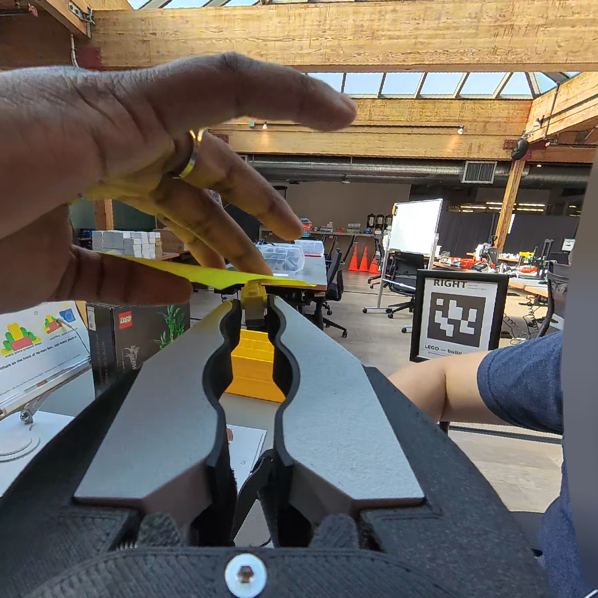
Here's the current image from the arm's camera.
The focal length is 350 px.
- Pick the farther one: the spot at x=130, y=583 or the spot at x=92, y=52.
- the spot at x=92, y=52
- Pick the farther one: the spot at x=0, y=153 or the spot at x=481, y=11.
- the spot at x=481, y=11
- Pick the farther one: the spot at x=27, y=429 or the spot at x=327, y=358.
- the spot at x=27, y=429
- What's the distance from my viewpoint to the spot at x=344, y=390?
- ~8.8 cm
